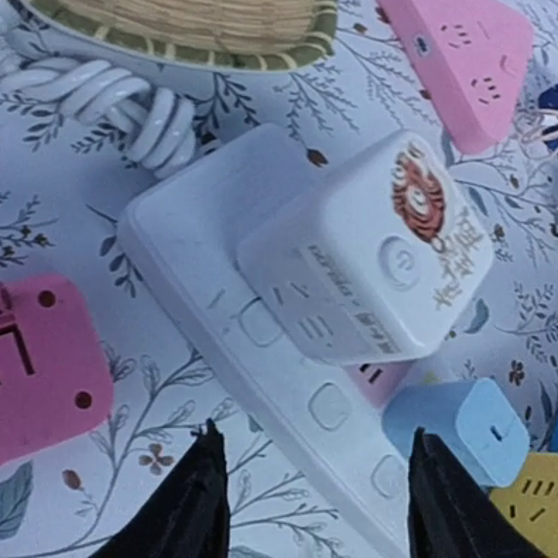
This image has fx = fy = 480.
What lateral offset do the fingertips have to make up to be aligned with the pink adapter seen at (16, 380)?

Just about 9.7cm to the left.

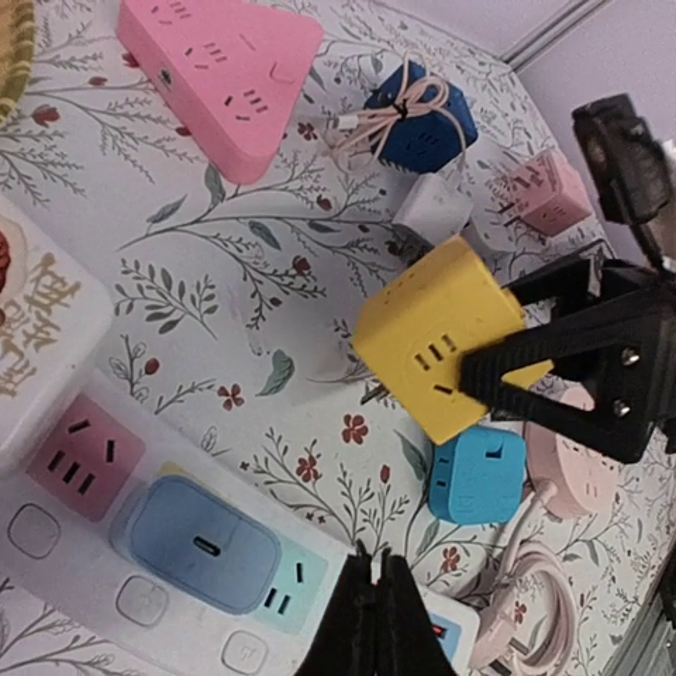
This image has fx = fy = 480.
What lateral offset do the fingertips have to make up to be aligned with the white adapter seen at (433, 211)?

Just about 3.7cm to the right.

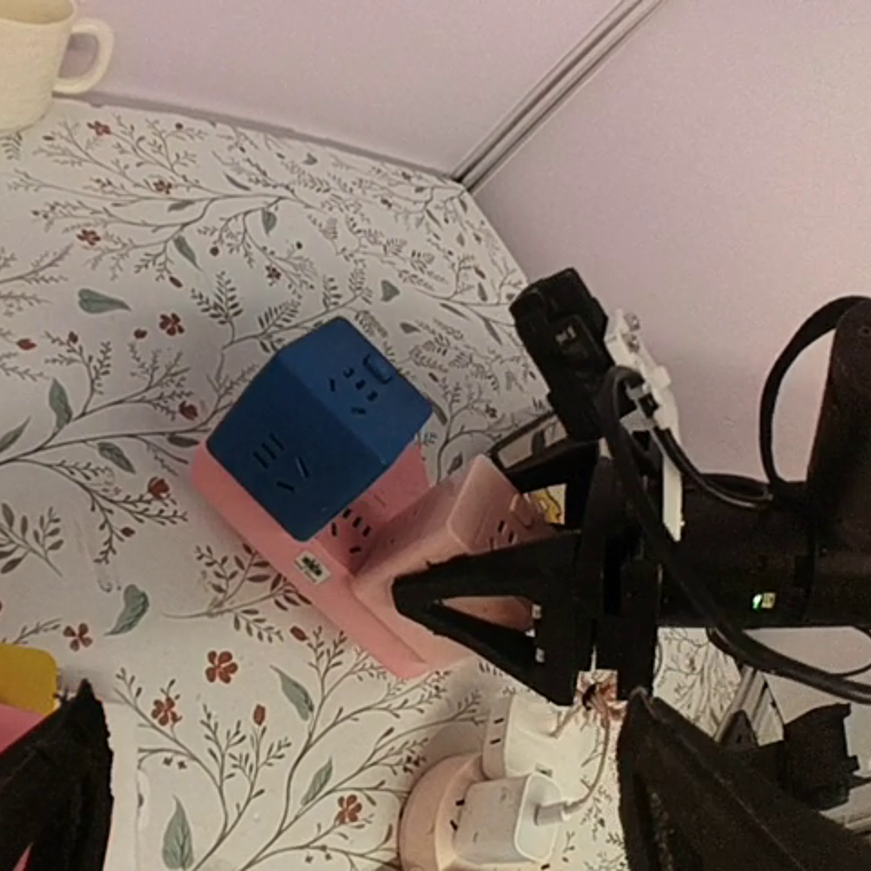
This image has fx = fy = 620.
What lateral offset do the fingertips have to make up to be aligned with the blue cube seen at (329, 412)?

Just about 1.3cm to the left.

